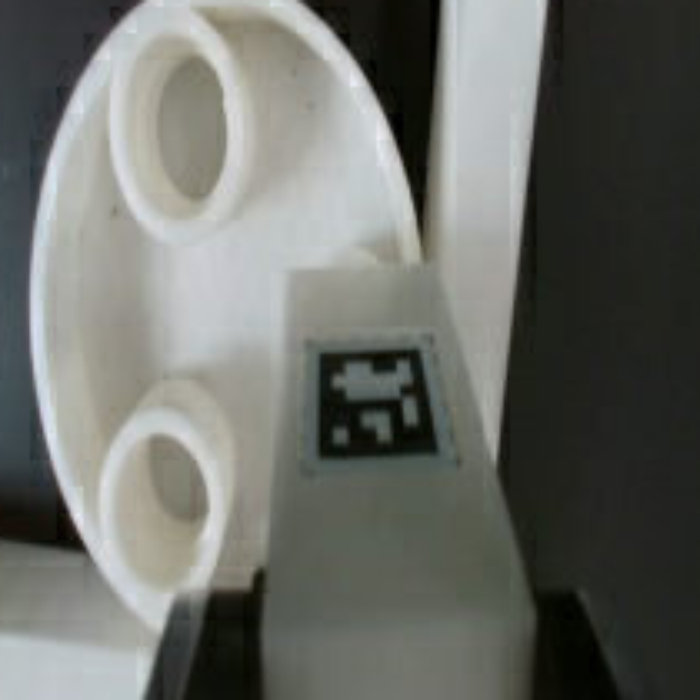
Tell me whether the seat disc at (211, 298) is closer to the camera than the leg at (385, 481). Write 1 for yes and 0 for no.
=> 0
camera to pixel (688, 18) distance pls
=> Roughly 16.0cm.
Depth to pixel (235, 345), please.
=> Roughly 16.4cm.
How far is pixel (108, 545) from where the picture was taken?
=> Roughly 14.6cm.
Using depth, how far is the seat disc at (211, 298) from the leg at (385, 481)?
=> Roughly 9.6cm.
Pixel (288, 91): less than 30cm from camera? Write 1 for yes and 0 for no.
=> 1
